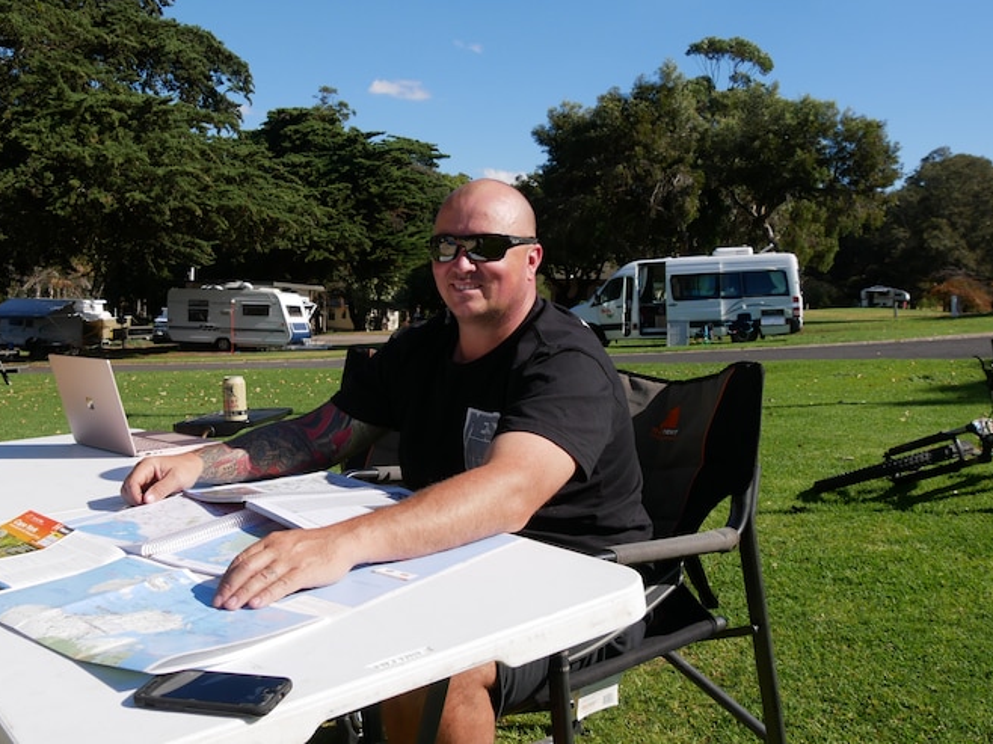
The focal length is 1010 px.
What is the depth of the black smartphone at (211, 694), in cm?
116.2
